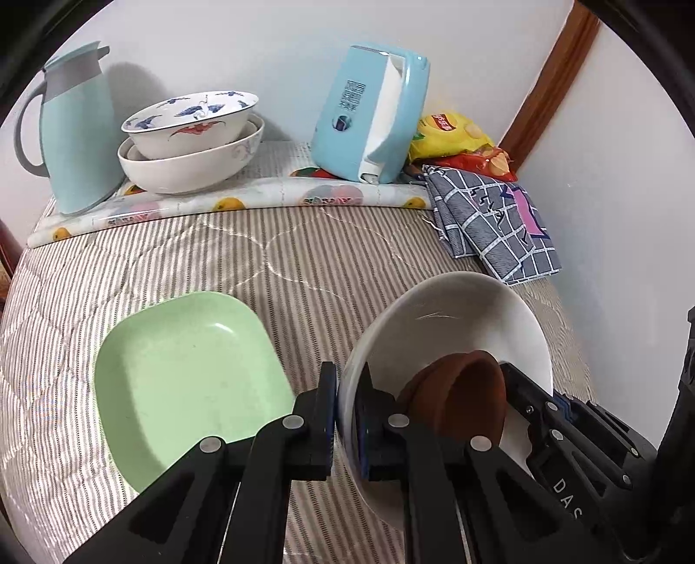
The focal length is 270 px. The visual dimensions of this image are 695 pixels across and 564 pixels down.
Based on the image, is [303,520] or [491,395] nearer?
[491,395]

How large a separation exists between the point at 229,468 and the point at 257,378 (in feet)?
0.409

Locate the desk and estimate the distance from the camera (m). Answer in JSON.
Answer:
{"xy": [303, 260], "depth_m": 0.273}

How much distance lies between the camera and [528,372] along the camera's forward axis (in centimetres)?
12.6

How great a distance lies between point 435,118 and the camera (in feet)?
1.272

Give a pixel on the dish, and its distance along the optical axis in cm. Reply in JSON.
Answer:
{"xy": [182, 377], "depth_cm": 17.1}

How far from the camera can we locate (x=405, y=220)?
0.353 metres

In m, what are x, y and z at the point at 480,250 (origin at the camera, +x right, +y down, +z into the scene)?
(0.175, -0.064, 0.305)

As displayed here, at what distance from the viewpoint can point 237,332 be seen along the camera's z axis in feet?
0.628

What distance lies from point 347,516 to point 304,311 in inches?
7.27

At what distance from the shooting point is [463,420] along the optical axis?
0.117 m

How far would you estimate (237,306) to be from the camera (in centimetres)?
18.4

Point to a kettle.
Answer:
(81, 137)

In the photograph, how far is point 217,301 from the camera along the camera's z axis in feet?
0.602

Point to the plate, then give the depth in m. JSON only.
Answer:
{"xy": [456, 321], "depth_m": 0.135}

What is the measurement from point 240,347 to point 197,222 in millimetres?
170

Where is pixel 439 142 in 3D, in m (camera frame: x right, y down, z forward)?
(0.164, -0.272, 0.376)

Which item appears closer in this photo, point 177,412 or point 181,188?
point 177,412

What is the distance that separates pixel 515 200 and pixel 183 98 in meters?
0.562

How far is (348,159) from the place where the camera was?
1.070 feet

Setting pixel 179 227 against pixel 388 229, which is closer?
pixel 179 227
